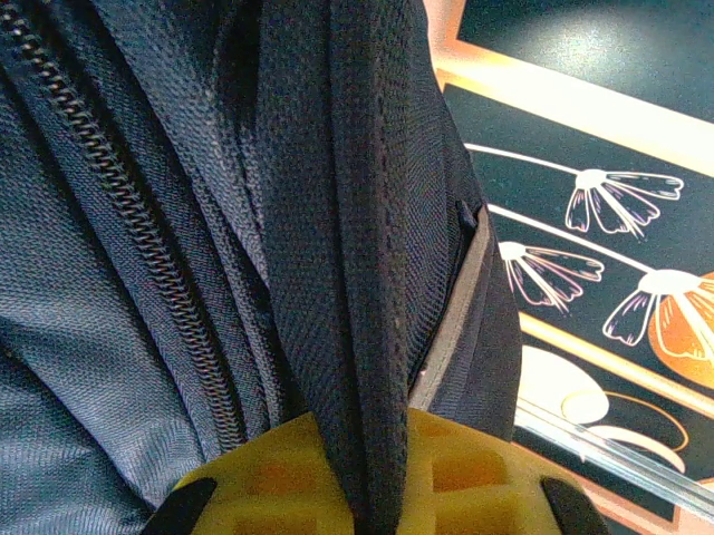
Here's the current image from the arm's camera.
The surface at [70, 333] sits 110 millimeters from the camera.
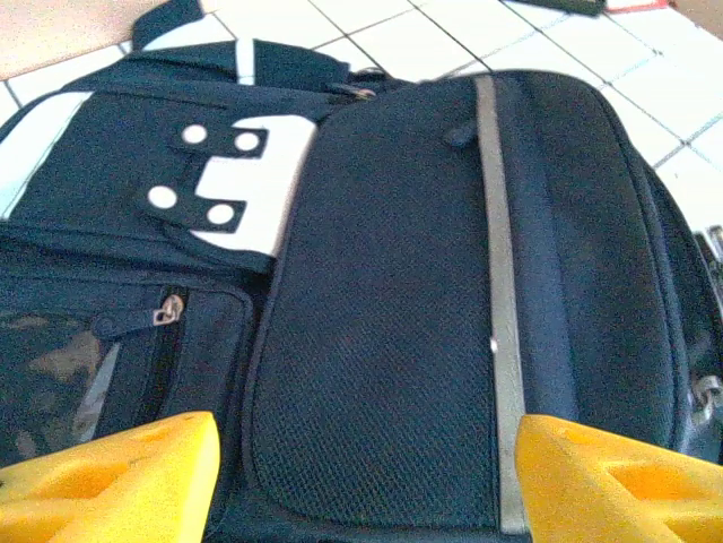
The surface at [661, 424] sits 135 millimeters from the camera.
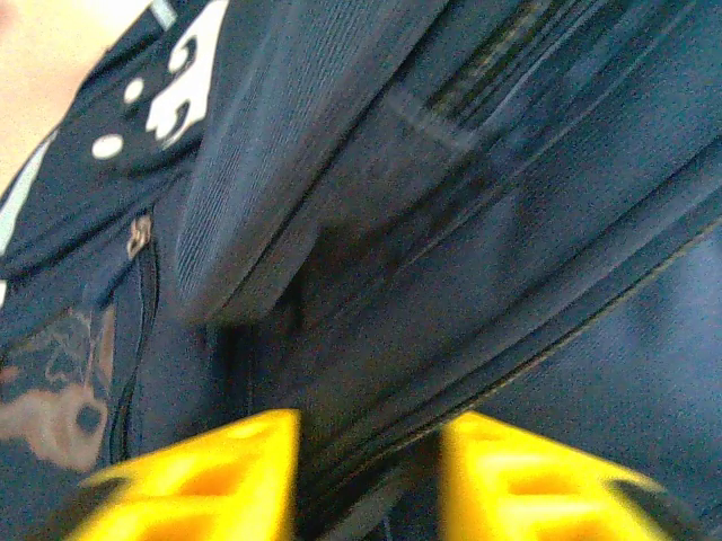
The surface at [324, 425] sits 89 millimeters from the camera.
